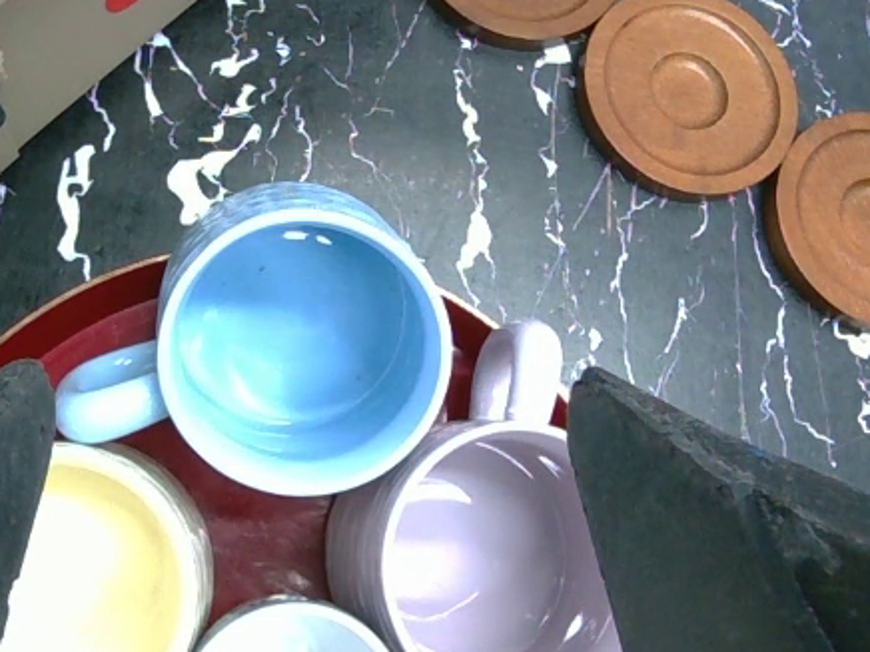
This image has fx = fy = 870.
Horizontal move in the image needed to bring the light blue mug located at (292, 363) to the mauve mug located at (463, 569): right.
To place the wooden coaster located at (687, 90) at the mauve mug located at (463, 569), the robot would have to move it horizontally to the left in the image.
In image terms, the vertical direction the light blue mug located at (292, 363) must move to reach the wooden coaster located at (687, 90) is up.
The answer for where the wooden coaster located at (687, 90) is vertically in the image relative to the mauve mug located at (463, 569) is up.
